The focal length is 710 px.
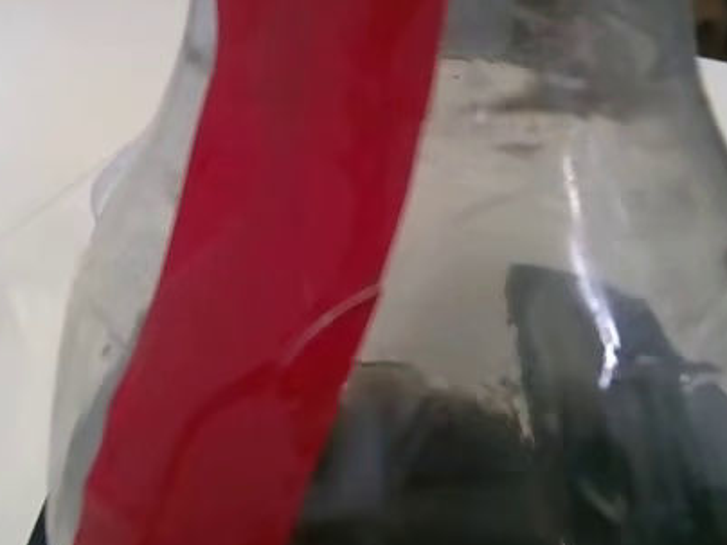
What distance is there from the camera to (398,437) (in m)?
0.081

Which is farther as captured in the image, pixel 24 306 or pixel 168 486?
pixel 24 306

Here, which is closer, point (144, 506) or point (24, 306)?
point (144, 506)

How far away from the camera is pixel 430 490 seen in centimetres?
7.5

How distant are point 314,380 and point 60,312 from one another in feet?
0.749

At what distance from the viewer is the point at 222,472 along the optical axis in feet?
0.254

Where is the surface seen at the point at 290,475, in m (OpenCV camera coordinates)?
(-0.008, 0.021, 0.076)

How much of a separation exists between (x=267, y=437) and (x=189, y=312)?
0.108 feet

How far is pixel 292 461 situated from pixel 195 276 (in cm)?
4.7

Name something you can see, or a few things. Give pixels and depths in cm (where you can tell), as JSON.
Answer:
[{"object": "red strip", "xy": [270, 286], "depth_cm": 11.9}, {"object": "dark drink", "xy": [513, 518]}]

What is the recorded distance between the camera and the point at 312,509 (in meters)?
0.073

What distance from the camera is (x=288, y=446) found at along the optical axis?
80 millimetres

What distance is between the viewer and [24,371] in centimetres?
26.6

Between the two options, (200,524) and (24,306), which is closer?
(200,524)

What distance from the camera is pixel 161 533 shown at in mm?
73

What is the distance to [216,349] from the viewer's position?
0.099m

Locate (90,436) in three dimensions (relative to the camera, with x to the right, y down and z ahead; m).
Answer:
(-0.032, 0.019, 0.084)
